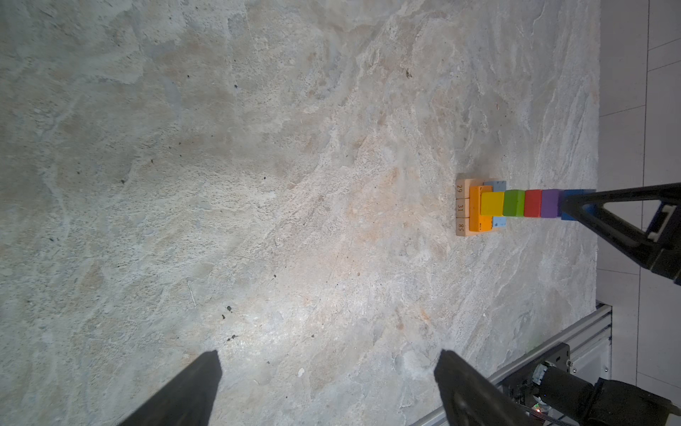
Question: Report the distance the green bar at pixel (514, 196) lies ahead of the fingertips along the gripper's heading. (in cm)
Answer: 22.3 cm

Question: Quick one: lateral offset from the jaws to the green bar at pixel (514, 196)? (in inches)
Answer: Right: 9.5 in

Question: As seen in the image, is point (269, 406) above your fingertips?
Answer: No

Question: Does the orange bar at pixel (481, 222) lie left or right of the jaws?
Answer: Right

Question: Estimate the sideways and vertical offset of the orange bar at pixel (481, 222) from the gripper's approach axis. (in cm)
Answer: Right: 21.3 cm, then down: 5.4 cm

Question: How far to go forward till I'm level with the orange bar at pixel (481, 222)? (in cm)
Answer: 23.1 cm

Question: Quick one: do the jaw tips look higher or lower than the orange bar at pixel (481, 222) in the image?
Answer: Lower

